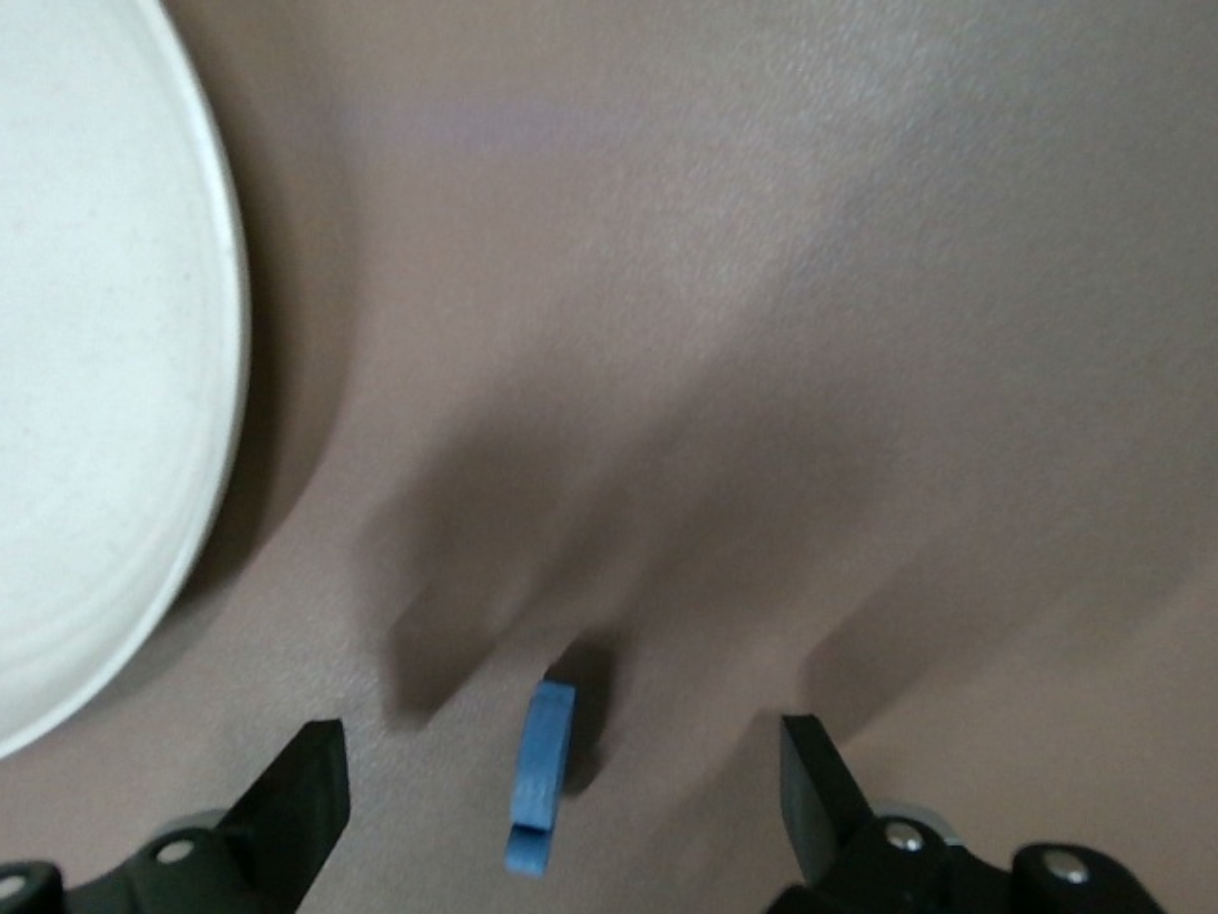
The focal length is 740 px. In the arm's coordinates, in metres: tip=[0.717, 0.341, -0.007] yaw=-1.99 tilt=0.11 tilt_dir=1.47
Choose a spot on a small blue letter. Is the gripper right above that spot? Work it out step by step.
Small blue letter: at (543, 777)
Spot straight below the gripper: (564, 728)
Error right in the picture ~ 0.001 m
Error up in the picture ~ 0.004 m
Picture right, in the arm's axes = (cos(yaw), sin(yaw)) = (cos(-1.99), sin(-1.99)) = (-0.407, -0.913)
Picture up, in the arm's axes = (-sin(yaw), cos(yaw)) = (0.913, -0.407)
Move = error right * picture right + error up * picture up = 0.001 * (-0.407, -0.913) + 0.004 * (0.913, -0.407) = (0.003, -0.003) m
Target = tip + move = (0.717, 0.341) + (0.003, -0.003) = (0.720, 0.338) m
Length of the move = sqrt(0.003**2 + (-0.003)**2) = 0.004 m
Lined up (within 0.02 m)? 0.004 < 0.02, so yes
